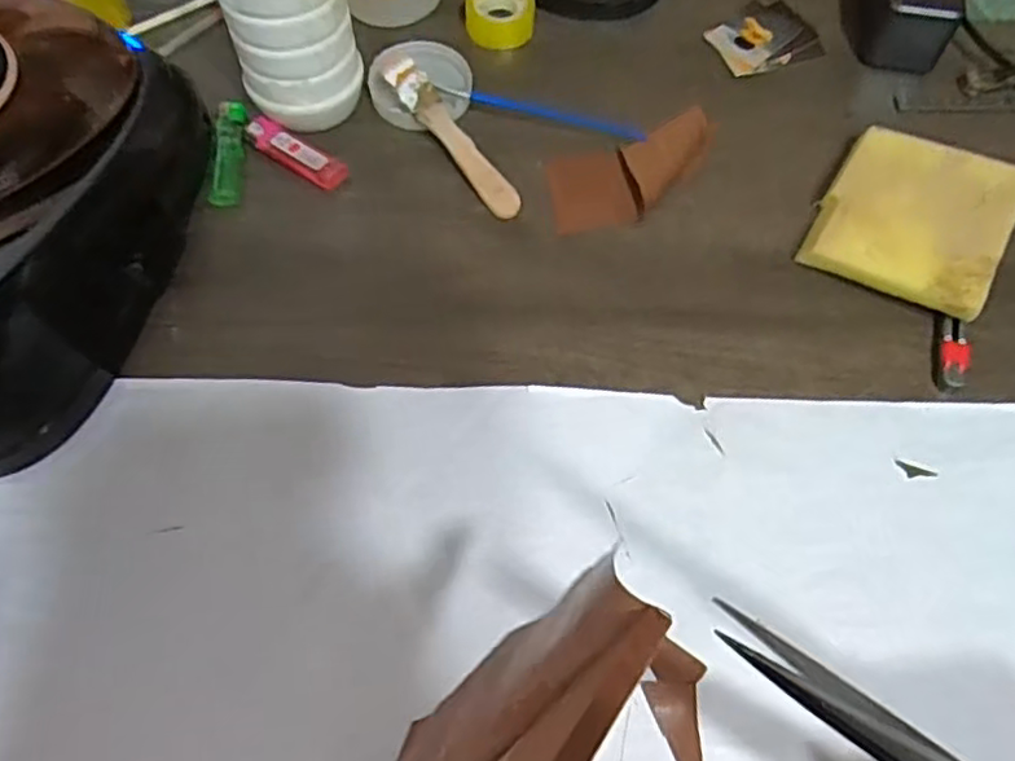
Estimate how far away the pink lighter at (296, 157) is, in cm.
52.4
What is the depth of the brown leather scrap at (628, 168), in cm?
51.7
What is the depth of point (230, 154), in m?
0.51
